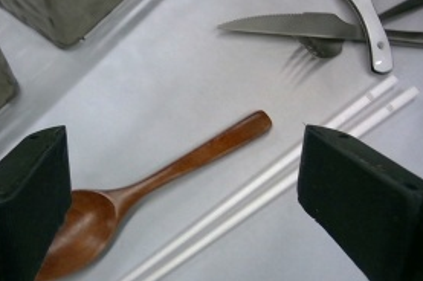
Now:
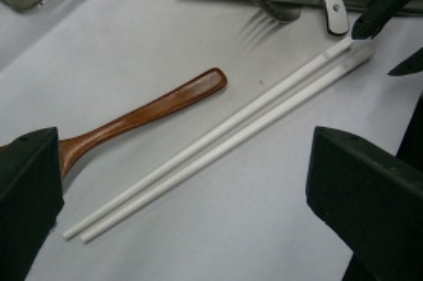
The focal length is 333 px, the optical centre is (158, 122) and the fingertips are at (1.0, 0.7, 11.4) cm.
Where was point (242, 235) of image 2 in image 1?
out of view
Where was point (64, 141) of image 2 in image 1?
[115, 190]
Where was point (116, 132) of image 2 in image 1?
[165, 180]
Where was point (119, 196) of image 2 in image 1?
[171, 244]
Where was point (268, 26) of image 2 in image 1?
[309, 63]
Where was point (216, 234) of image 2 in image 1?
out of view
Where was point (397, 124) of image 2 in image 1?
out of view
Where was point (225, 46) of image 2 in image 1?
[267, 85]
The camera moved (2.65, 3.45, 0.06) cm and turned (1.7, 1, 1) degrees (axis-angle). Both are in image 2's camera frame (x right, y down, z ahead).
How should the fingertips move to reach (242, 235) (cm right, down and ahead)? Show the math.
Match in image 1: out of view, so can't triangulate
Depth ≈ 18.5 cm
Right of the camera = (x − centre x) × depth / focal length = (242 − 158) × 18.5 / 333 = 4.7 cm
Down from the camera = (y − centre y) × depth / focal length = (235 − 122) × 18.5 / 333 = 6.3 cm
Offset = (right, down, depth) − fingertips = (4.7, 6.3, 18.5) − (1.0, 0.7, 11.4) = (3.7, 5.6, 7.1) cm
Between the fingers? no
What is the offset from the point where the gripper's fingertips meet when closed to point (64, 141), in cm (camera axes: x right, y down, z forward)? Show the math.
Match in image 1: (115, 190)
Lens distortion: small
With the camera's turn undone = (115, 190) rotated by (-1.7, -1, -1) degrees = (110, 201)
Shift in y = 201 − 141 = 60 px
Pixels from centre = 201 − 122 = 79 px
Depth = (focal length × move down − pixels from centre × move ahead) / shift = (333 × 3.45 − 79 × 0.06) / 60 = (1148.85 − 4.74) / 60 = 1144.11 / 60 = 19.1 cm
Right of the camera = (x − centre x) × depth / focal length = (64 − 158) × 19.1 / 333 = -5.4 cm
Down from the camera = (y − centre y) × depth / focal length = (141 − 122) × 19.1 / 333 = 1.1 cm
Offset = (right, down, depth) − fingertips = (-5.4, 1.1, 19.1) − (1.0, 0.7, 11.4) = (-6.4, 0.4, 7.7) cm
Between the fingers? no
